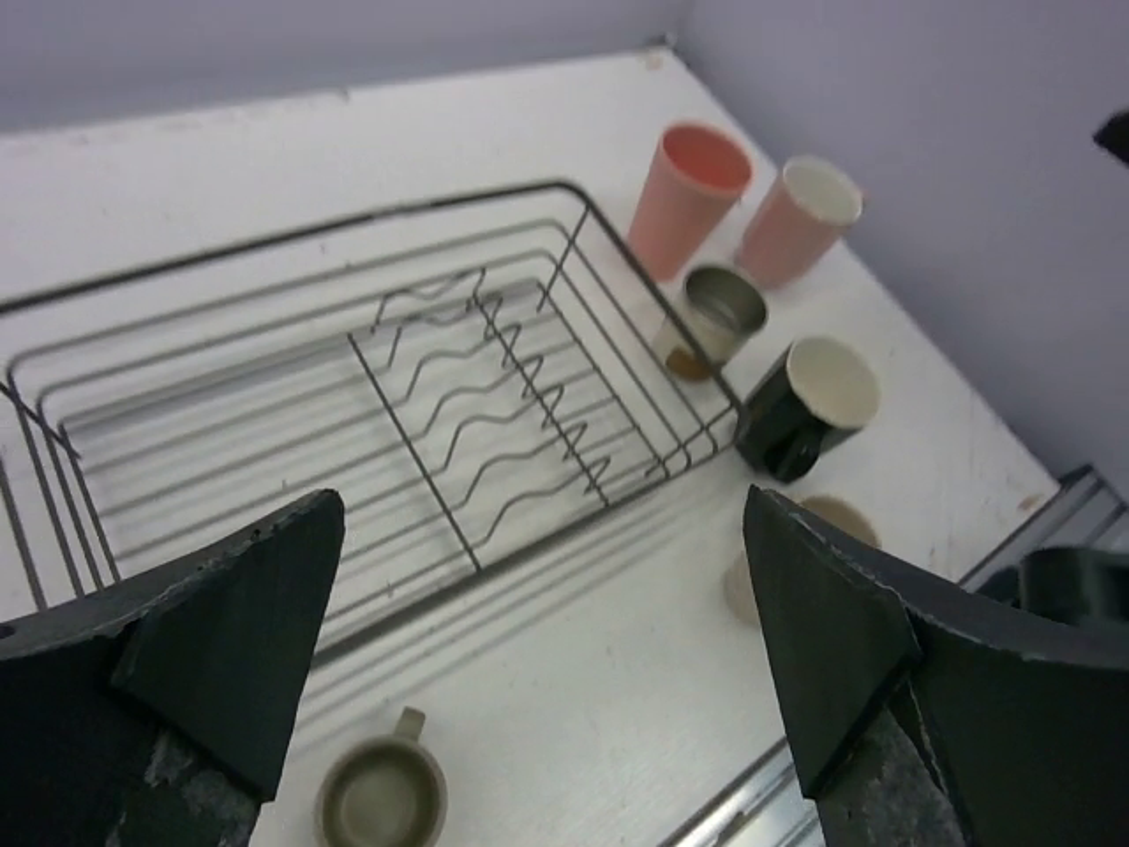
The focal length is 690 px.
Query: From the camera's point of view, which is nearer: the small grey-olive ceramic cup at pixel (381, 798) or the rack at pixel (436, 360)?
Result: The small grey-olive ceramic cup.
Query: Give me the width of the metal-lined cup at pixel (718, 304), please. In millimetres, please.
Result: About 65mm.
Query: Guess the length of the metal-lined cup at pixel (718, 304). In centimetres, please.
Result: About 10cm.
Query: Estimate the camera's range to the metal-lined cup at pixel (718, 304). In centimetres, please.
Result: About 59cm.
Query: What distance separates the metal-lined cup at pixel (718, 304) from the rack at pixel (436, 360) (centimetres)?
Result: About 24cm.
